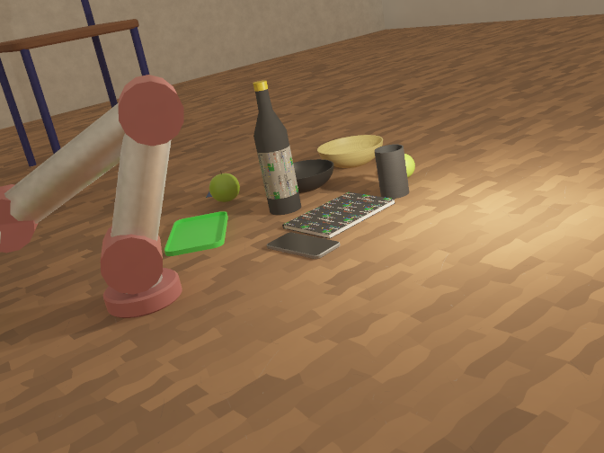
Operator: Range to the mug seen at column 392, row 171? A rough figure will do.
Robot: 5 feet.
Operator: Work out how far pixel column 148, row 229 is from the camera's viewpoint. A rough figure will do.
Robot: 4 feet.
Operator: Looking at this photo, what's the depth of the tray seen at column 197, row 234? A rough figure will do.
Robot: 5 feet.
Operator: Out of the book seen at column 339, row 215 and pixel column 369, row 283, which one is the farther away?
Robot: The book seen at column 339, row 215.
Operator: Which of the two, pixel column 421, row 229 or pixel column 289, row 154, is further from the camera?
Robot: Pixel column 289, row 154.
